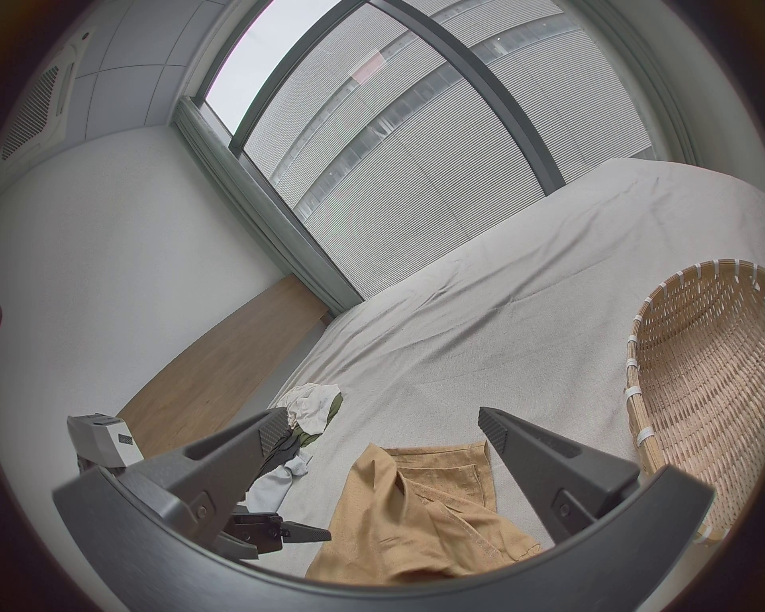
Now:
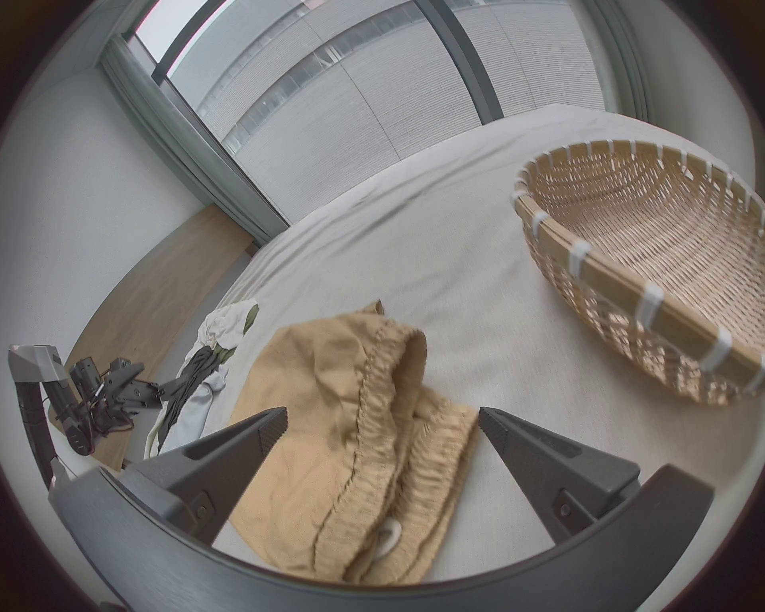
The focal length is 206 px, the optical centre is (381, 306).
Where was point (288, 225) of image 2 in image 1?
[362, 299]
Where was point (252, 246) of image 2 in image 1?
[326, 315]
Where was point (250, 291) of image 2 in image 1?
[329, 371]
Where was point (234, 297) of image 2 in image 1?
[312, 371]
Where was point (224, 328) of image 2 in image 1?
[306, 411]
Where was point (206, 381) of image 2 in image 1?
[287, 465]
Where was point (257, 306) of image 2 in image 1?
[341, 395]
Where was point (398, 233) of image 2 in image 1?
[494, 352]
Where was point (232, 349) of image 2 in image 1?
[314, 435]
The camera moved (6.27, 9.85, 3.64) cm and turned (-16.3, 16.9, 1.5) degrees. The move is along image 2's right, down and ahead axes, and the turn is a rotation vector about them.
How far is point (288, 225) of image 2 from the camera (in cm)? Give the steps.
Match in image 1: (362, 299)
Lens distortion: too large to triangulate
Depth ≈ 126.2 cm
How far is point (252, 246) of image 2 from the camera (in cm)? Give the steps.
Match in image 1: (326, 315)
Lens distortion: too large to triangulate
Depth ≈ 125.3 cm
